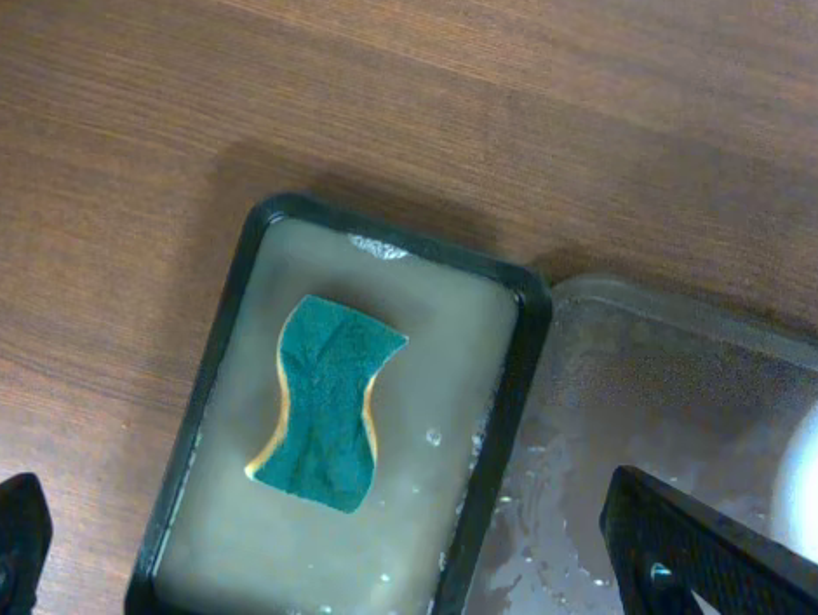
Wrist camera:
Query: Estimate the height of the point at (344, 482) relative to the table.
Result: 3.4 centimeters
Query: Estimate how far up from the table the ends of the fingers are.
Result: 26.9 centimeters
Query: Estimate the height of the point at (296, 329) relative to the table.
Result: 3.3 centimeters
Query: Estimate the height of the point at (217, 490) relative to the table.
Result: 0.0 centimeters
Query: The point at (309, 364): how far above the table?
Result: 3.3 centimeters
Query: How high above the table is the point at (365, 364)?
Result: 3.1 centimeters
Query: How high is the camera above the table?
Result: 36.7 centimeters
